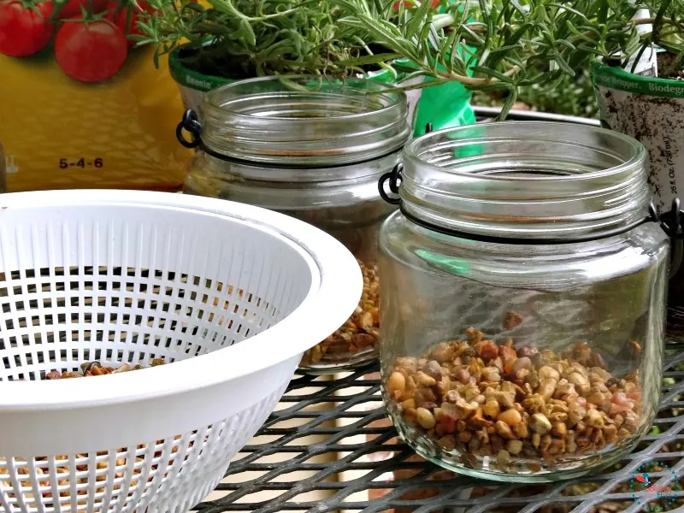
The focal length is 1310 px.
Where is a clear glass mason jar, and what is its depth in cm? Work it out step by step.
Pixel: (523, 301)
Edge pixels: (518, 480), (526, 124)
Span in the image = √((526 - 518)² + (480 - 124)²) = 356 px
Physical span ≈ 12.8 cm
Distance = focal length × physical span / span in the image = 1310 × 12.8 / 356 = 47.1 cm
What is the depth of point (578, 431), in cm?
45.5
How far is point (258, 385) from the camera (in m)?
0.412
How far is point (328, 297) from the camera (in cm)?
43.0
